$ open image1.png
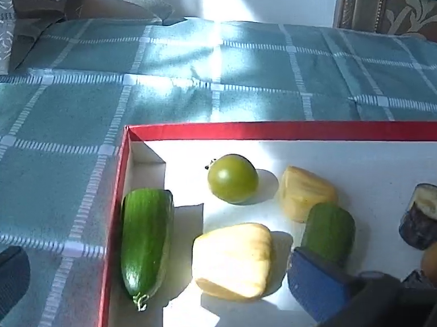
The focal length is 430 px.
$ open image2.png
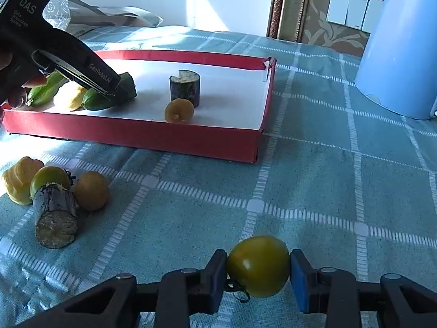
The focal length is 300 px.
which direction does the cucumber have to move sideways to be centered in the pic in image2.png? right
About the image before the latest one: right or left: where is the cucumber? left
